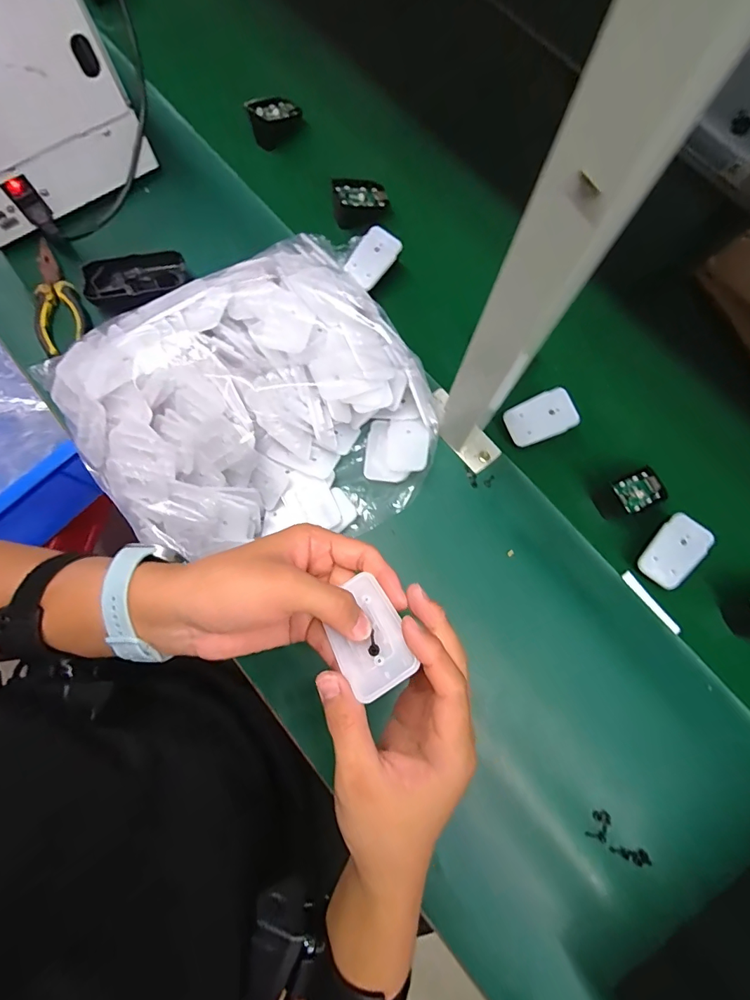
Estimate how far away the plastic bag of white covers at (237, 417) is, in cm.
44.0
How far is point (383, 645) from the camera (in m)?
0.258
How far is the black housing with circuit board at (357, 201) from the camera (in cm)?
54.1
